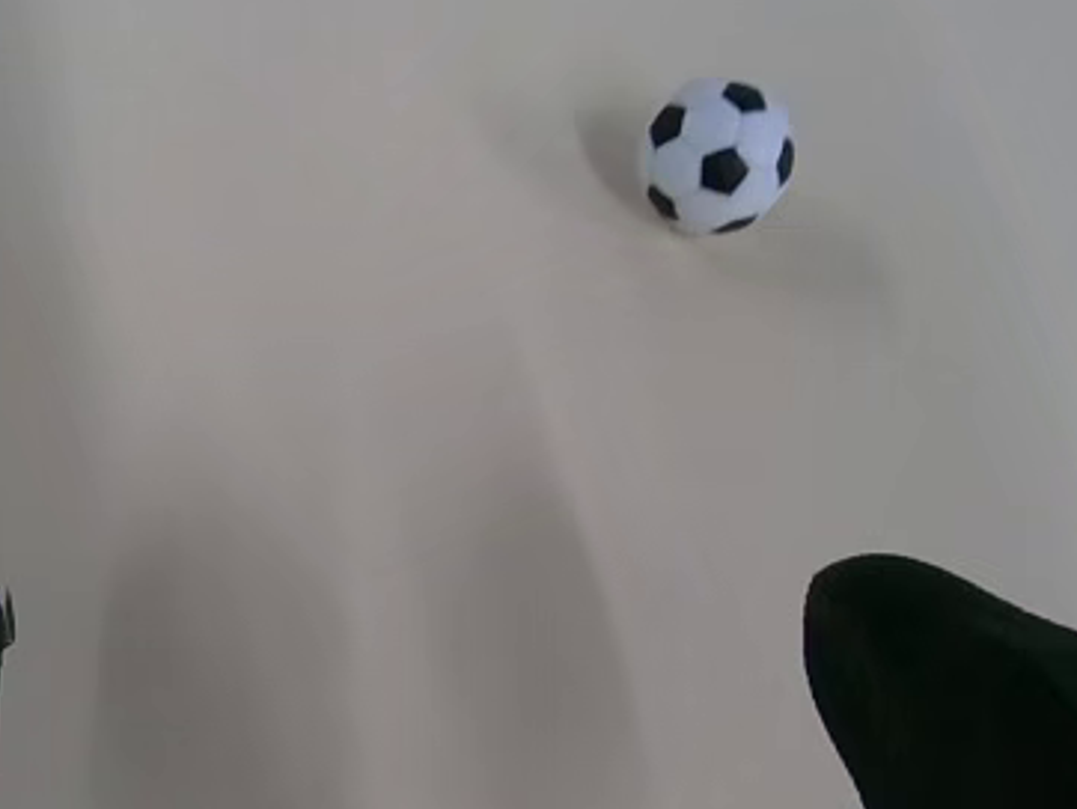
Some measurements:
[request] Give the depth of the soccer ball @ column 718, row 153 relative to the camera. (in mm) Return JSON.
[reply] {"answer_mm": 178}
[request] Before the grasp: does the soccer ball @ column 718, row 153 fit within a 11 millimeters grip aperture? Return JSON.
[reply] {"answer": false}
